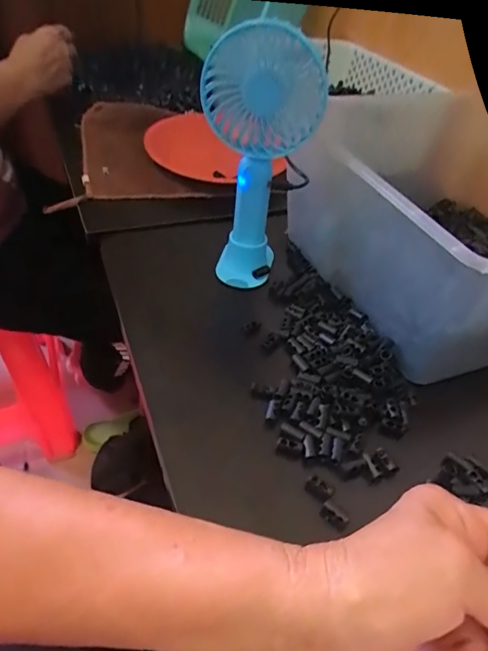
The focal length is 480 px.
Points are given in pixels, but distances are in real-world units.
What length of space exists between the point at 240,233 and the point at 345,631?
35.7cm

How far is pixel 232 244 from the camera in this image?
1.587 ft

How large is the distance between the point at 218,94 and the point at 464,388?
332mm

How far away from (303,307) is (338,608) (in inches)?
11.13

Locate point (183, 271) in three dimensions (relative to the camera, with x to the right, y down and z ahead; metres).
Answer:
(-0.081, -0.071, 0.633)

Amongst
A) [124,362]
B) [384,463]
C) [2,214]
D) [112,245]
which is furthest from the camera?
[124,362]

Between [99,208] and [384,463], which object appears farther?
[99,208]

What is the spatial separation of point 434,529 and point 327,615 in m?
0.062

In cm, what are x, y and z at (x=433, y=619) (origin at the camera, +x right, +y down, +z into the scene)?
(8.1, 12.6, 20.3)

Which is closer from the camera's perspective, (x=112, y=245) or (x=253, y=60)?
(x=253, y=60)

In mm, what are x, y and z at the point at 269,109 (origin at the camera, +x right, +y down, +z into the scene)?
(22, -191, 420)

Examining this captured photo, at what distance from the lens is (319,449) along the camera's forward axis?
33.7 centimetres

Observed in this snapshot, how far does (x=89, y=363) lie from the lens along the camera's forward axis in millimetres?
1027

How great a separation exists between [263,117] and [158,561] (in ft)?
1.188

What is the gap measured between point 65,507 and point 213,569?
9.1cm

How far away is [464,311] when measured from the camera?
32.8cm

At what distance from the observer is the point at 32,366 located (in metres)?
1.048

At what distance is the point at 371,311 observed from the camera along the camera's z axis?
0.429 meters

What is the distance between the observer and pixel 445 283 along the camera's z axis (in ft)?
1.059

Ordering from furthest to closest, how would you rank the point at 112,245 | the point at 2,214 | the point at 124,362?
the point at 124,362, the point at 2,214, the point at 112,245

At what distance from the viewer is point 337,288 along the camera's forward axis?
473 mm

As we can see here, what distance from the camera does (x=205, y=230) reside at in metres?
0.592

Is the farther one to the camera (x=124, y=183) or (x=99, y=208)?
(x=124, y=183)
